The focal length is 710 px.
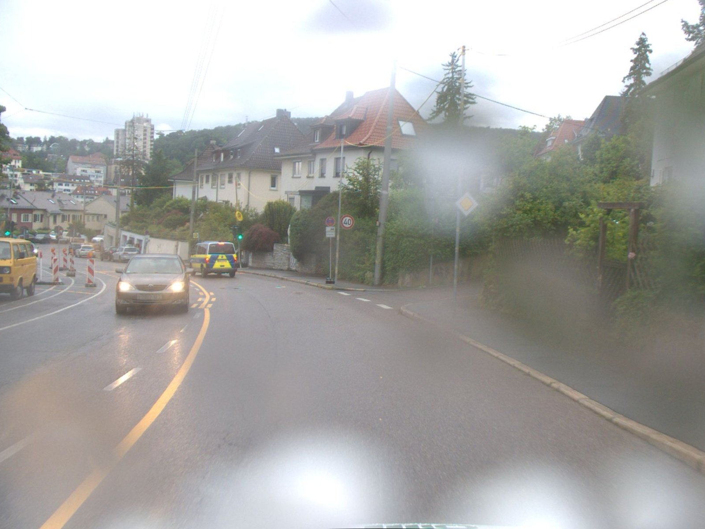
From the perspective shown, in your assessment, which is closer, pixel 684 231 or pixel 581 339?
pixel 684 231

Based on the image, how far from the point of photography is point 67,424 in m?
6.57

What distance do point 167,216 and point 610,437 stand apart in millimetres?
77213

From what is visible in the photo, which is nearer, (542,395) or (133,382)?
(542,395)

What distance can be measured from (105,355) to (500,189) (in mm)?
14993

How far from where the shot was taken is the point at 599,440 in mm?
6093

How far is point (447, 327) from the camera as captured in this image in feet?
48.1

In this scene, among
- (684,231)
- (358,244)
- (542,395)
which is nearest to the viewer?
(542,395)

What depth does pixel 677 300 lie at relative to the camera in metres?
10.9

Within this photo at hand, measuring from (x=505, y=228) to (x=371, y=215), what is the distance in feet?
58.2

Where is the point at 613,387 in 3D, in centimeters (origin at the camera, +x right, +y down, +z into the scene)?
(302, 136, 813)

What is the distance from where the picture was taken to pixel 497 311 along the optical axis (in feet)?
59.3

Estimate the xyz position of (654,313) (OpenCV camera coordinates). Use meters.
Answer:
(4.92, 0.76, 11.38)

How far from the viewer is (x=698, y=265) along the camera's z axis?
33.1 feet

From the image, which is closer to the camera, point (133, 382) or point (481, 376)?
point (133, 382)

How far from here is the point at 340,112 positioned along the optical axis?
58.9m

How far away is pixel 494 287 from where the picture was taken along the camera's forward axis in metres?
19.9

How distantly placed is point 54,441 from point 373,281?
26543 mm

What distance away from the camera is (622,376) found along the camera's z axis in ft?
28.9

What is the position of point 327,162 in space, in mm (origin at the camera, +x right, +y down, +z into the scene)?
(-1874, -7307, 53455)

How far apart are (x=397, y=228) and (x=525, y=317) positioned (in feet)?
44.5

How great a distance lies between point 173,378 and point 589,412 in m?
4.97

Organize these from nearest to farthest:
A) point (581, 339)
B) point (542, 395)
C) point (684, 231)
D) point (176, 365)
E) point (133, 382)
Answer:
point (542, 395) < point (133, 382) < point (176, 365) < point (684, 231) < point (581, 339)
